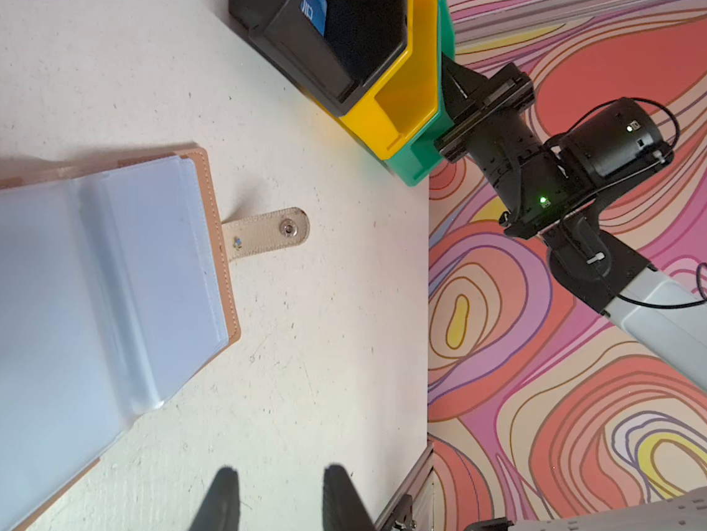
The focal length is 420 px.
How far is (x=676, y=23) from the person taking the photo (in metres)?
0.756

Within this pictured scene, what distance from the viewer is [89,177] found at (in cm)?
13.7

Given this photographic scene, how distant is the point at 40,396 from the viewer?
0.122 meters

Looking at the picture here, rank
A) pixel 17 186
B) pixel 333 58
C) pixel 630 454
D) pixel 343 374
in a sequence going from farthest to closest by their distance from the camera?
pixel 630 454
pixel 343 374
pixel 333 58
pixel 17 186

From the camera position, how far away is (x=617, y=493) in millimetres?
730

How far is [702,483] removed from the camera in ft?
2.278

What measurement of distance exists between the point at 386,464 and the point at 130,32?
0.514 meters

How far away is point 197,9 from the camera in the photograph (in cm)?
20.4

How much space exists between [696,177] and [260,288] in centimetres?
75.0

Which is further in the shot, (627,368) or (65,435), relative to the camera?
(627,368)

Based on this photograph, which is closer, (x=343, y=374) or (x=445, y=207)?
(x=343, y=374)

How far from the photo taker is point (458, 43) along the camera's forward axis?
862 millimetres

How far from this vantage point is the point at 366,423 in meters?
0.470

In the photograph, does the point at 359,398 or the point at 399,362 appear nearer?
the point at 359,398

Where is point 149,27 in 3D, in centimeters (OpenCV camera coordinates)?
(-9.3, -10.1, 17.3)

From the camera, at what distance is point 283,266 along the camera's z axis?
295 mm

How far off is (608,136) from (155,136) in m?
0.400

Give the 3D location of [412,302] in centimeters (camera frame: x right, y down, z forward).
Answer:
(8.5, 5.2, 67.3)

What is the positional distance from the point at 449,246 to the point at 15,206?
77.9 cm

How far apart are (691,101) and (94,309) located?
89.1 centimetres

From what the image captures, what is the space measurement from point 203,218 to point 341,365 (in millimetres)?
239

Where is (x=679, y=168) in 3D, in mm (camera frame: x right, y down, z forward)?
(492, -142, 738)

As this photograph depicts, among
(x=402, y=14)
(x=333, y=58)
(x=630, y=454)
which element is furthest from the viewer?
(x=630, y=454)
